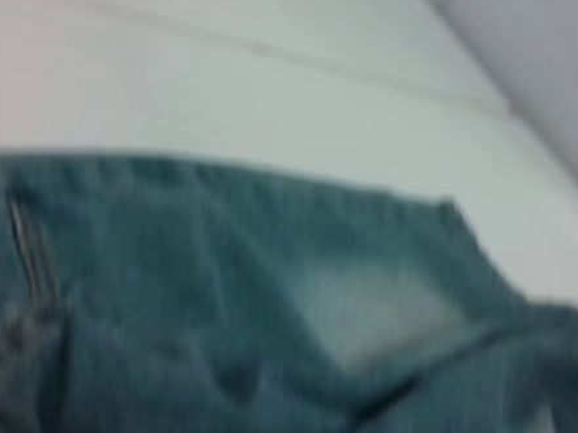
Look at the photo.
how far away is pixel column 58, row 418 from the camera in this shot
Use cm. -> Its depth is about 24.1 centimeters.
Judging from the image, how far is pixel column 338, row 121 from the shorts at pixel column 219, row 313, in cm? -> 26.3 centimeters or so.
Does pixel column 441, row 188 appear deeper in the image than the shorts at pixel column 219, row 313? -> yes
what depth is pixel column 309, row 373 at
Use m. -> Maybe 0.330 meters.
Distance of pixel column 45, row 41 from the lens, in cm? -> Around 39.9 centimeters.
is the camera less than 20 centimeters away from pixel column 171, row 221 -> no
